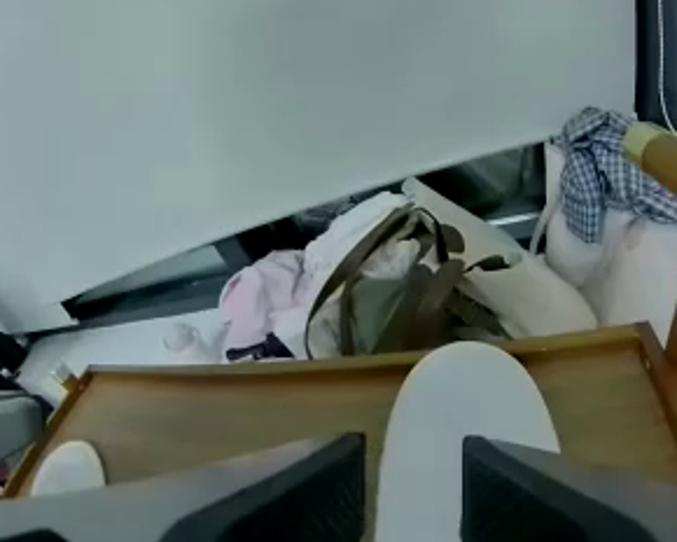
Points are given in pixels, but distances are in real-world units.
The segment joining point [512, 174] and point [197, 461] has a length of 0.838 m.
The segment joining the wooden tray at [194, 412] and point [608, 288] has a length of 0.537 m.
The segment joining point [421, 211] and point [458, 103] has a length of 0.196 m.
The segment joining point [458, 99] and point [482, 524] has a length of 0.574 m.
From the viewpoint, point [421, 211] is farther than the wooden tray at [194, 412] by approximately 0.184 m.
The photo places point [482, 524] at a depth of 0.078 m.
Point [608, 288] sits 0.407 m from the camera.
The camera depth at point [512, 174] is 0.774 m.
